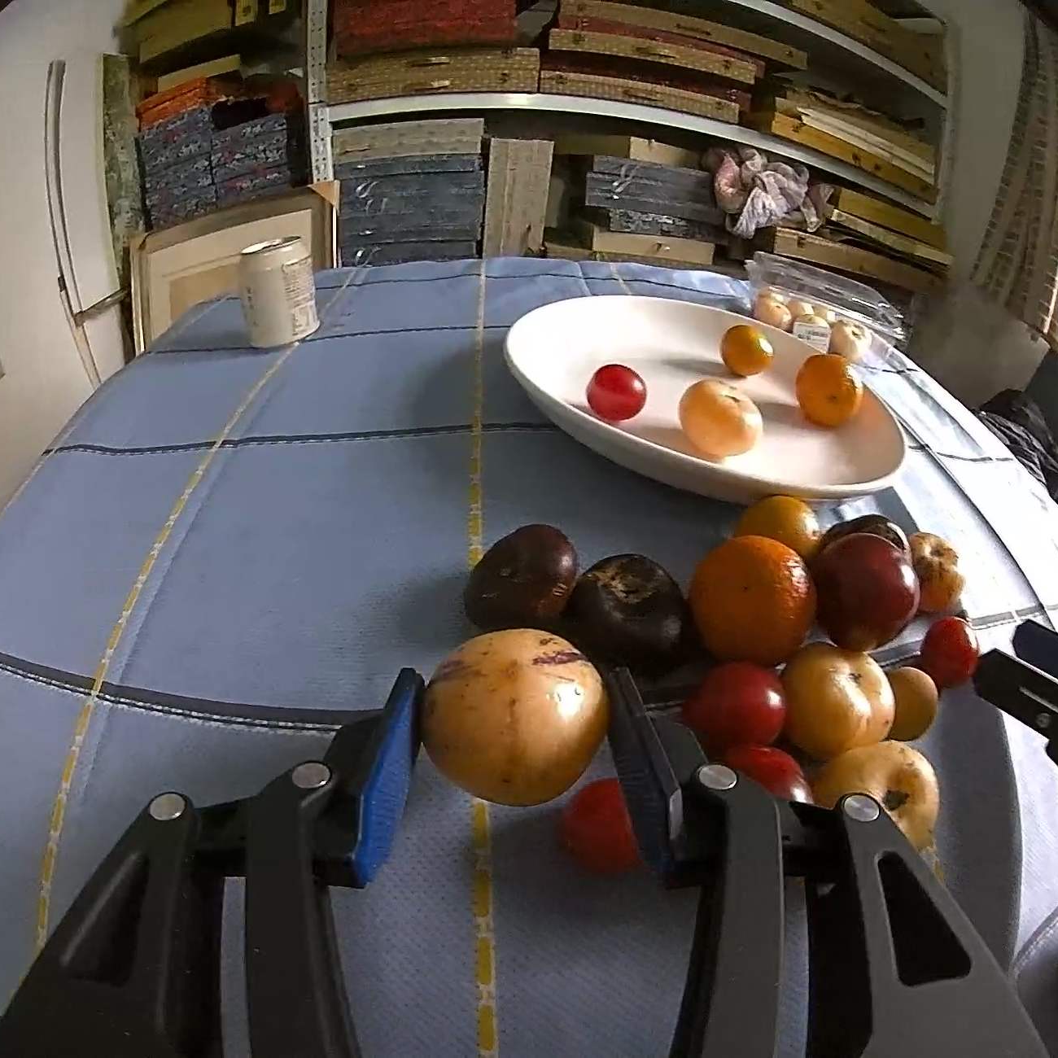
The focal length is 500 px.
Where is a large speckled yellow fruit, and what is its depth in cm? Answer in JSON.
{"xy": [515, 706], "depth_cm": 10.1}
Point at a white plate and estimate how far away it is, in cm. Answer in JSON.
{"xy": [556, 347], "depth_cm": 31.4}
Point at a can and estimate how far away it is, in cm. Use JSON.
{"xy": [280, 313], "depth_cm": 34.1}
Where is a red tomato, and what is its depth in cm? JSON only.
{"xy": [596, 835], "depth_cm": 11.0}
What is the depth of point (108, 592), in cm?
17.8
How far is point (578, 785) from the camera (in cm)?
13.8
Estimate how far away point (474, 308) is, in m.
0.42
